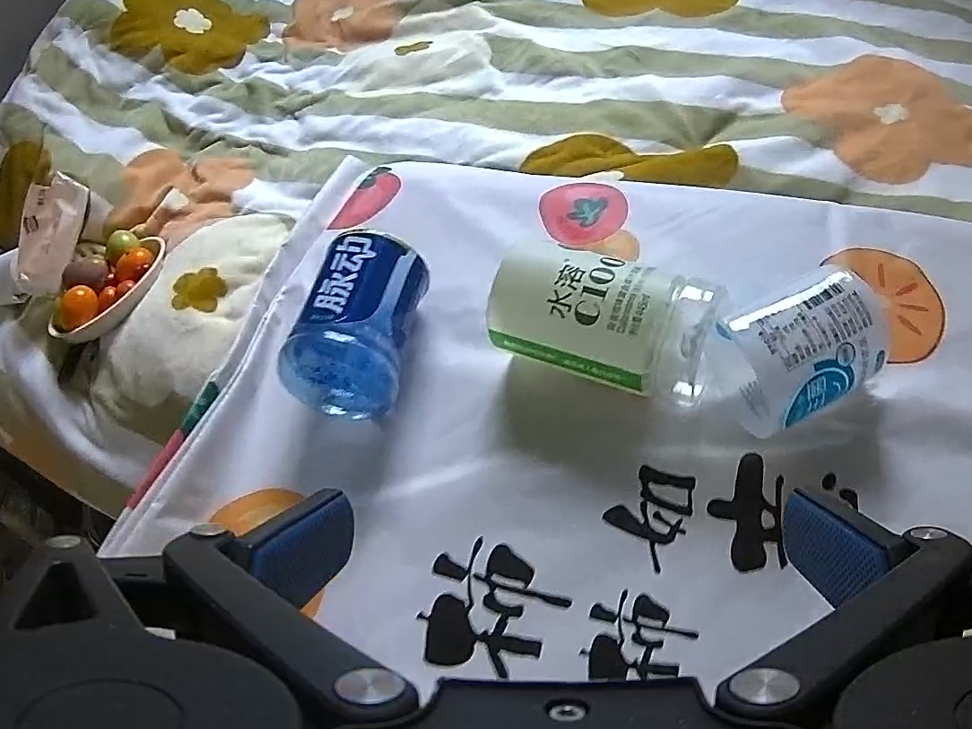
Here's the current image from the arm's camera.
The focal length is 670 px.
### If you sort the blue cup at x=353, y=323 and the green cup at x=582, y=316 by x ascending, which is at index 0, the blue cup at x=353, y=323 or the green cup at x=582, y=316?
the blue cup

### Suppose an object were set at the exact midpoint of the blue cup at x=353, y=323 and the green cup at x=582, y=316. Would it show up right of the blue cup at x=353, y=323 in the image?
yes

